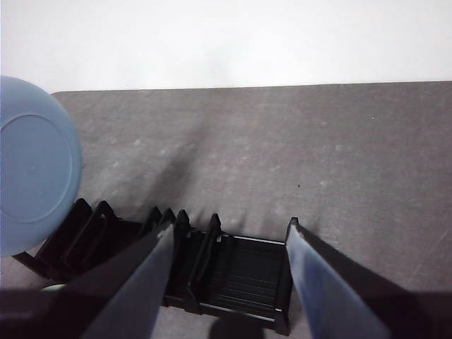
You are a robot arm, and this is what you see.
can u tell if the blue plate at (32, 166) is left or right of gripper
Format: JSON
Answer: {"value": "left"}
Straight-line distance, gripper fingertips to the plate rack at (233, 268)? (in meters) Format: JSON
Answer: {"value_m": 0.337}
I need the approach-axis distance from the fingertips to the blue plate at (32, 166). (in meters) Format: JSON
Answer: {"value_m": 0.213}
